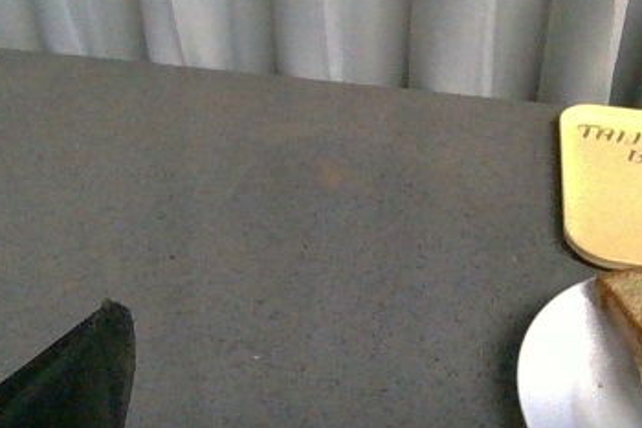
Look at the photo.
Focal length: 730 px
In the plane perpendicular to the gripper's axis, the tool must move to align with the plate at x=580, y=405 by 4 in to the right and 9 in down.
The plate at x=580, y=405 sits 15 in from the camera.
